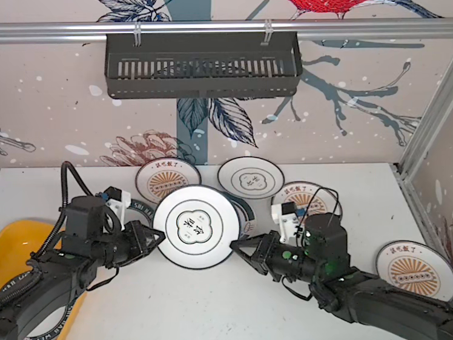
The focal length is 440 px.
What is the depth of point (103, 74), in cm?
87.4
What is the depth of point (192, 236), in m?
0.886
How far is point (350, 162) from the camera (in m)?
1.248
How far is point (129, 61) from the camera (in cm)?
95.3
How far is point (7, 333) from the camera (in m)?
0.467
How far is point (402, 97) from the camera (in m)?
1.090
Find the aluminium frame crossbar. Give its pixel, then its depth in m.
(132, 30), 0.911 m
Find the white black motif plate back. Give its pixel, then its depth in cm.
(244, 177), 119.9 cm
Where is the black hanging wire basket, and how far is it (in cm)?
(137, 65), 95.2 cm
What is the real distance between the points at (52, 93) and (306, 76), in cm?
62.2
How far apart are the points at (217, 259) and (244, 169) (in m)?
0.428
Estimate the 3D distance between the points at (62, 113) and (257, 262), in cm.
64.7
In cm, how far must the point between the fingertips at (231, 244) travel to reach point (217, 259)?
4.1
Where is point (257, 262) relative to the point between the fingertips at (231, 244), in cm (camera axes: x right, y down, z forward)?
3.5, 2.4, -8.8
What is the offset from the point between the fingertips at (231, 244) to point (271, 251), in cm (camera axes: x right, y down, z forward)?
6.0, 0.6, -8.7
